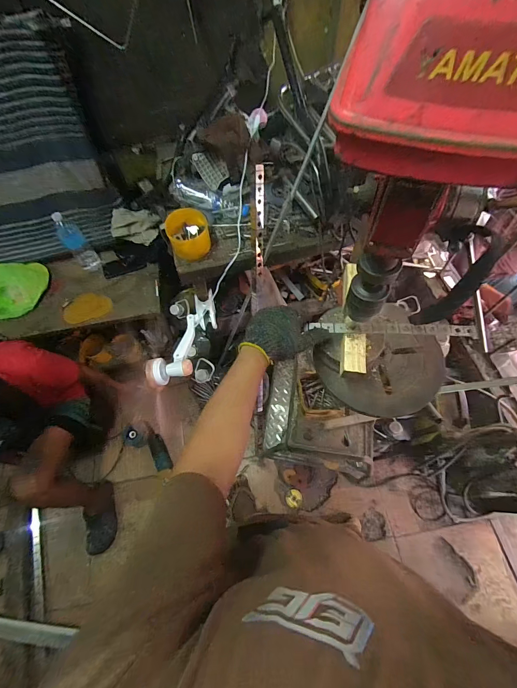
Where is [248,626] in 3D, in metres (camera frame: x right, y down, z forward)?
(-0.006, 0.182, 0.198)

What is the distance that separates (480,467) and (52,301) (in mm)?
1728

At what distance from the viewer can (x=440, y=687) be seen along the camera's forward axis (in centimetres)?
17.9

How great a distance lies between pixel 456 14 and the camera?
6.32 inches

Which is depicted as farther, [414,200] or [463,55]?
[414,200]

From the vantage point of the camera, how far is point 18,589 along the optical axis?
1.005m

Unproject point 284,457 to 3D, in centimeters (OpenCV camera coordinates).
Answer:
(9.5, 41.7, 113.2)

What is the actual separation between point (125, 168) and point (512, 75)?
49.65 inches

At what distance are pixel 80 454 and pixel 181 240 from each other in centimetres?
92.9

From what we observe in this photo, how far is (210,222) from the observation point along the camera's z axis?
918 millimetres

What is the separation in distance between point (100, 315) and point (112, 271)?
0.699 feet

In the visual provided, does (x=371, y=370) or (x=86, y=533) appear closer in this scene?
(x=371, y=370)

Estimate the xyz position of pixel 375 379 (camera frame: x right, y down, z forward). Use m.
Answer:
(0.225, 0.069, 0.590)

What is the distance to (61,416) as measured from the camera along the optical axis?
1.059 meters

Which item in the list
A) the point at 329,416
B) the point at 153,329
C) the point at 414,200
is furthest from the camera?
the point at 153,329

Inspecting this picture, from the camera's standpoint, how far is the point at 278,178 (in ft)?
2.905

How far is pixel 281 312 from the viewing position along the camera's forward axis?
20.16 inches

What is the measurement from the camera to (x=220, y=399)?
425mm

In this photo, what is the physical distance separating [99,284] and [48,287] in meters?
0.179

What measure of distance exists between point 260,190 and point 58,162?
75.0cm

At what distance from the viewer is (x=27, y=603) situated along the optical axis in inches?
41.40

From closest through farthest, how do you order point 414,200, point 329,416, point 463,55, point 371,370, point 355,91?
point 463,55 → point 355,91 → point 414,200 → point 371,370 → point 329,416
